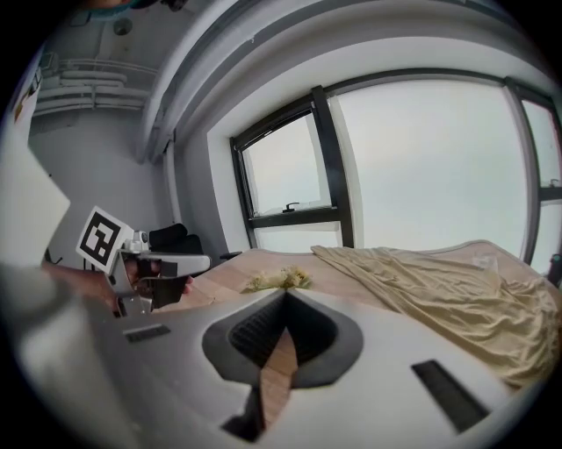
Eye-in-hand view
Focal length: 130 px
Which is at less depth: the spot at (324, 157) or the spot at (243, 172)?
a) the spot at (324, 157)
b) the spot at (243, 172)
a
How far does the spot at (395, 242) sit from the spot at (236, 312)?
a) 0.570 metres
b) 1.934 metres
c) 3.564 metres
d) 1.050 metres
d
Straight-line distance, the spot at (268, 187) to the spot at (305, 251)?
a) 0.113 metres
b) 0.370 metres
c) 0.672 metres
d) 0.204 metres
c
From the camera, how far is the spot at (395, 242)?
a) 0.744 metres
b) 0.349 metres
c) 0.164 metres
a
